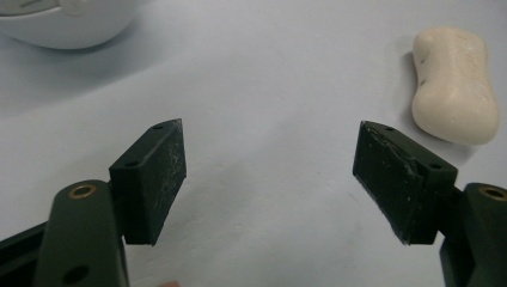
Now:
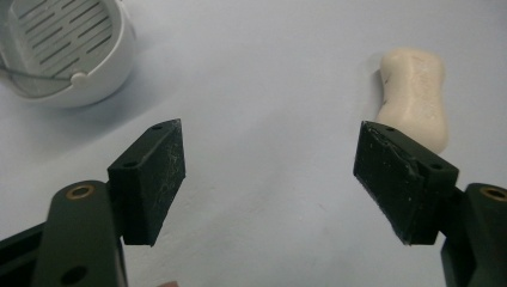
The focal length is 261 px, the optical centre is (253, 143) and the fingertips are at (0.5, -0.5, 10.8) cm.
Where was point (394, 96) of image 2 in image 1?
[434, 75]
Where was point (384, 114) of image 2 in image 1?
[423, 94]
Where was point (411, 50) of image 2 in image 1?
[452, 29]
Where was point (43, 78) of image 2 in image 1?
out of view
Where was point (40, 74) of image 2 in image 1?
out of view
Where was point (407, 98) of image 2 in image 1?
[453, 76]
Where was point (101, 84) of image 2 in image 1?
[97, 17]
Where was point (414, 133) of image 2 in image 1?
[461, 114]
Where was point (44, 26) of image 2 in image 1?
out of view
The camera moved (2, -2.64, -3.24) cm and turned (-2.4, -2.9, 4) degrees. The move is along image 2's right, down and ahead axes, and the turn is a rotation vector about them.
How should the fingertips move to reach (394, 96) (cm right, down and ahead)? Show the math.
In image 1: (434, 75)
Lens distortion: small
With the camera's turn undone = (434, 75) rotated by (2.4, 2.9, -4) degrees = (451, 47)
Disparity in x = 451 - 394 = 57 px
Pixels from centre = 451 - 253 = 198 px
Depth = (focal length * move right - pixels from centre * move ahead) / disparity = (261 * 2 - 198 * (-3.24)) / 57 = (522 - (-641.52)) / 57 = 1163.52 / 57 = 20.4 cm
Right of the camera = (x - centre x) * depth / focal length = (394 - 253) * 20.4 / 261 = 11.0 cm
Down from the camera = (y - centre y) * depth / focal length = (96 - 143) * 20.4 / 261 = -3.7 cm
From the fingertips = (right, down, depth) - fingertips = (11.0, -3.7, 20.4) - (0.5, -0.5, 10.8) = (10.5, -3.2, 9.6) cm
Between the fingers? no
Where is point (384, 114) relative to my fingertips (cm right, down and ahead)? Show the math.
In image 1: (423, 94)
Lens distortion: small
With the camera's turn undone = (423, 94) rotated by (2.4, 2.9, -4) degrees = (440, 68)
Disparity in x = 440 - 384 = 56 px
Pixels from centre = 440 - 253 = 187 px
Depth = (focal length * move right - pixels from centre * move ahead) / disparity = (261 * 2 - 187 * (-3.24)) / 56 = (522 - (-605.88)) / 56 = 1127.88 / 56 = 20.1 cm
Right of the camera = (x - centre x) * depth / focal length = (384 - 253) * 20.1 / 261 = 10.1 cm
Down from the camera = (y - centre y) * depth / focal length = (114 - 143) * 20.1 / 261 = -2.2 cm
From the fingertips = (right, down, depth) - fingertips = (10.1, -2.2, 20.1) - (0.5, -0.5, 10.8) = (9.6, -1.7, 9.3) cm
Between the fingers? no
